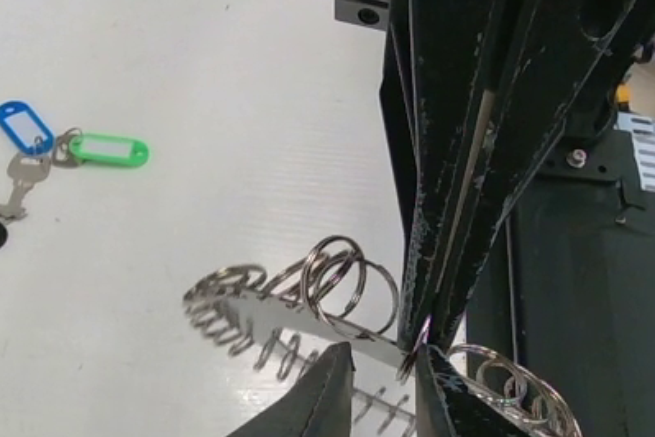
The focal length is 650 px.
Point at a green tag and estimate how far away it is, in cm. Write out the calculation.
Location: (109, 147)
Endpoints: (71, 144), (149, 155)
Span in pixels = √((149 - 71)² + (155 - 144)²) = 79 px
Real span ≈ 4.9 cm
Distance = focal length × real span / span in pixels = 650 × 4.9 / 79 = 40.3 cm
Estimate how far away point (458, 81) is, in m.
0.128
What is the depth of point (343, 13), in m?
0.174
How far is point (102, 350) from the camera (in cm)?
36.9
